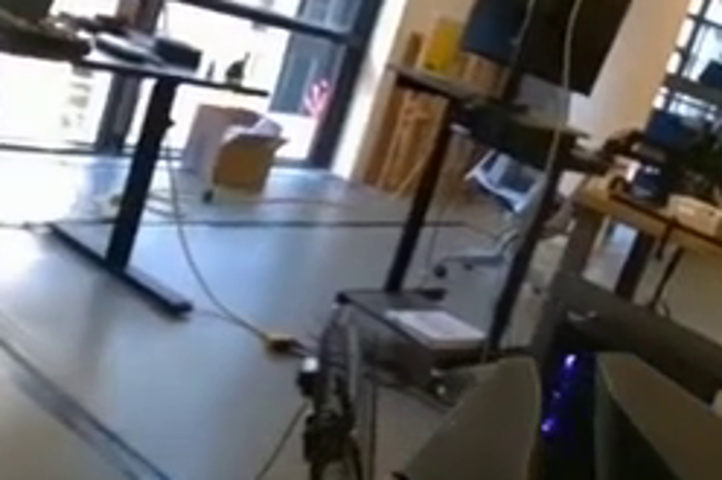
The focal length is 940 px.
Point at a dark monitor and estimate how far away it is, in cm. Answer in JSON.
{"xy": [545, 21], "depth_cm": 313.2}
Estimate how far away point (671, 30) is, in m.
5.399
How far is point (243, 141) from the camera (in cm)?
462.5
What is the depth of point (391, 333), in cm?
322.5
